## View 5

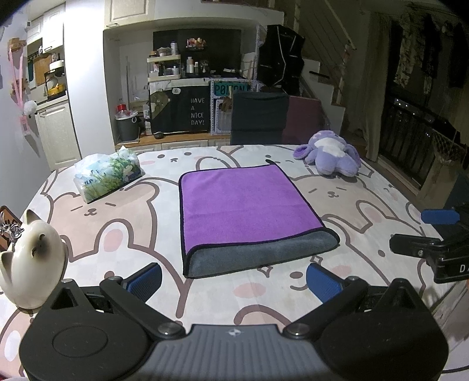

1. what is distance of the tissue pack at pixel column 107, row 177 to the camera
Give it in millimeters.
About 475mm
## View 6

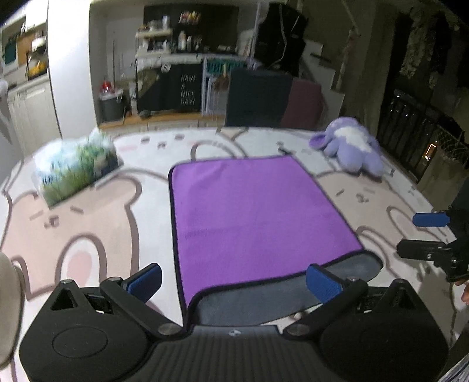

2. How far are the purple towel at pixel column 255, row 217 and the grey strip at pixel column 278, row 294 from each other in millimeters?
About 136mm
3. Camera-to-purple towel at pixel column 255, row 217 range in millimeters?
About 341mm
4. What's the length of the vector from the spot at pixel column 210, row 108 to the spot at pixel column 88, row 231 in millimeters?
About 1917mm
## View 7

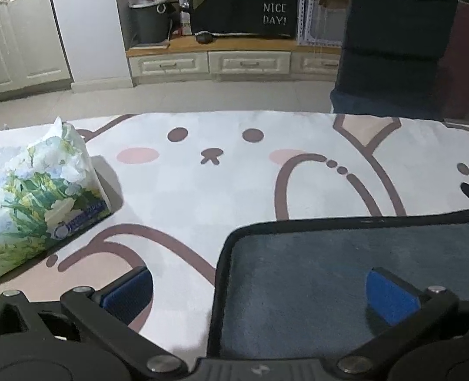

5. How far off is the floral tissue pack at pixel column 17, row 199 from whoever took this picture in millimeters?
About 225mm
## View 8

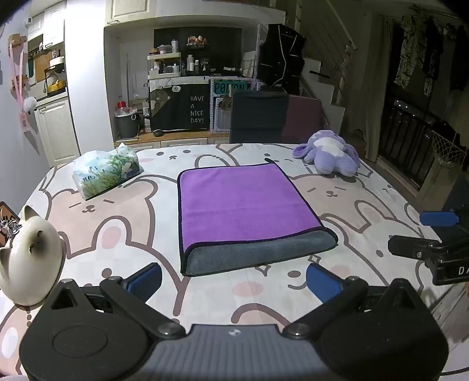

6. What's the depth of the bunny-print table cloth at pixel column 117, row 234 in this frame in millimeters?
About 392mm
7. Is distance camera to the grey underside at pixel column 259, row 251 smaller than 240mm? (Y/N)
N
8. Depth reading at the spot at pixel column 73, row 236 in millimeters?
About 374mm
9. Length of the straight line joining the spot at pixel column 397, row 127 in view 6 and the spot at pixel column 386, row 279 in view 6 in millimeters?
About 2933mm
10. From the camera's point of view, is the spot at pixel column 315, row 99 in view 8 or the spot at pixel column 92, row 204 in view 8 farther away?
The spot at pixel column 315, row 99 in view 8
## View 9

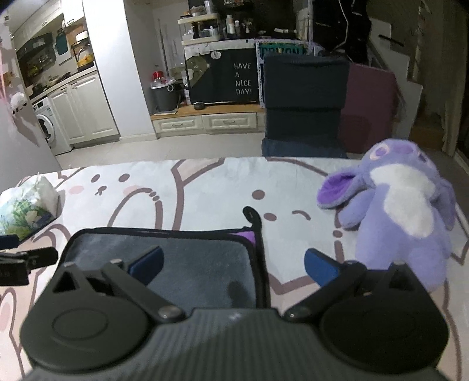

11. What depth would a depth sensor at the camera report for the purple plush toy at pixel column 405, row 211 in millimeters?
About 195mm
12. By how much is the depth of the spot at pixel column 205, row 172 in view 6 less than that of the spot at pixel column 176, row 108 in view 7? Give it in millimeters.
1352mm
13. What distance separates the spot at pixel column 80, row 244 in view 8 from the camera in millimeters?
About 360mm
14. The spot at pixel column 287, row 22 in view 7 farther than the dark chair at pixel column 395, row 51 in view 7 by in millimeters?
About 807mm
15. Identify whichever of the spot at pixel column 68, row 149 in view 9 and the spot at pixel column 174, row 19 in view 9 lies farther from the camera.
The spot at pixel column 68, row 149 in view 9
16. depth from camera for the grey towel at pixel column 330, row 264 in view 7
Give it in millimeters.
About 243mm
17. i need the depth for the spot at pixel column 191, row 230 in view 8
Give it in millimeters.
About 409mm
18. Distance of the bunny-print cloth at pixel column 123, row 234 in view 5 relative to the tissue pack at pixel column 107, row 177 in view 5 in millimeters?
About 177mm
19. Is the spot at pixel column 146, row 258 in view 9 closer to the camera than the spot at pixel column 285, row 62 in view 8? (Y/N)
Y
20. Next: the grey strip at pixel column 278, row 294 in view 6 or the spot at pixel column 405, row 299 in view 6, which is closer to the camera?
The spot at pixel column 405, row 299 in view 6
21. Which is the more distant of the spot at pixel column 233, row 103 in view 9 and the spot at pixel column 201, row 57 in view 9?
The spot at pixel column 233, row 103 in view 9
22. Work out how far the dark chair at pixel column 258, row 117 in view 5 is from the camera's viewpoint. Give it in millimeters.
About 1280mm
